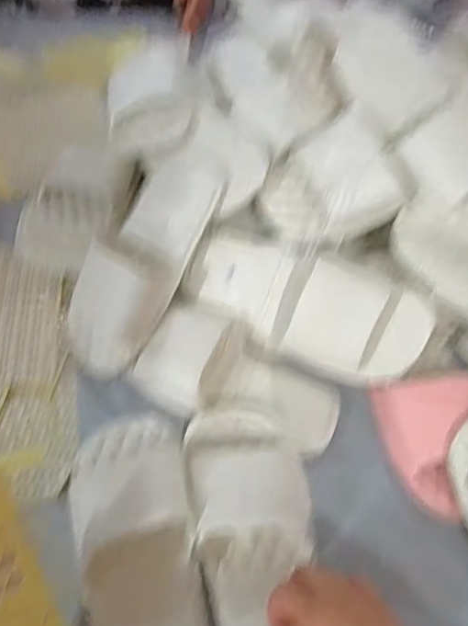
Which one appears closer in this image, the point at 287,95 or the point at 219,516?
the point at 219,516

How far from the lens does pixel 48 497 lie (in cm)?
43.3

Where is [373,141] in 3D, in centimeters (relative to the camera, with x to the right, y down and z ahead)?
(12.5, -15.6, 48.7)

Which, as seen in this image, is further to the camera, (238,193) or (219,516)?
(238,193)

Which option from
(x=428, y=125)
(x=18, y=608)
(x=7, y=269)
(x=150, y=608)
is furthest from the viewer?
(x=7, y=269)

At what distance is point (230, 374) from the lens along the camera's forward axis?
501 millimetres

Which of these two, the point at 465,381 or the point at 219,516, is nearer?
the point at 219,516

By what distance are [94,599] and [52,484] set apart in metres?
0.103

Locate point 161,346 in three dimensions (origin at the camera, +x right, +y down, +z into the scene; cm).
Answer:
(-7.1, 3.2, 49.3)

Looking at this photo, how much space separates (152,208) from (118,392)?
186mm

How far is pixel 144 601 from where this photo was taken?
1.274ft

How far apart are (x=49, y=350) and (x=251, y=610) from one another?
0.971ft

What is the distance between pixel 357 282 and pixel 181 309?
17.1 cm

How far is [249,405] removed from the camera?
18.92 inches

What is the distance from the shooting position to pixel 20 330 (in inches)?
20.25

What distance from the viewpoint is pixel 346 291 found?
0.500m

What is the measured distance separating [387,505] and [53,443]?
0.303 metres

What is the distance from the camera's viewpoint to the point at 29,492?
433 mm

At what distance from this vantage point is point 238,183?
1.645ft

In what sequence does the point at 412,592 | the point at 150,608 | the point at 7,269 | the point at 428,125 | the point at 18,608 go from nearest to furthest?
the point at 18,608 → the point at 150,608 → the point at 412,592 → the point at 428,125 → the point at 7,269

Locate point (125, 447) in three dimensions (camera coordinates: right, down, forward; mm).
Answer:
(-97, 119, 450)

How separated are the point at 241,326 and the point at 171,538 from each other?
8.04 inches

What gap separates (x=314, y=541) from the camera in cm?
43.2
